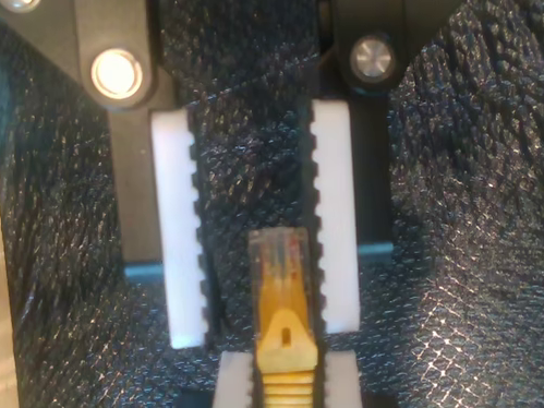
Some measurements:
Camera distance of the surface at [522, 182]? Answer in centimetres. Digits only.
41.9
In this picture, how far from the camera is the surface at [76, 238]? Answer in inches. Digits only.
18.6
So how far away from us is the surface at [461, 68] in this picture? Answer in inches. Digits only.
16.8
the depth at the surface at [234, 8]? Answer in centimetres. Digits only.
45.5
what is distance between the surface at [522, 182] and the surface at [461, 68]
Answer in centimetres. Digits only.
8.3
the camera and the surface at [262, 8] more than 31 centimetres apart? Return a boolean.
true
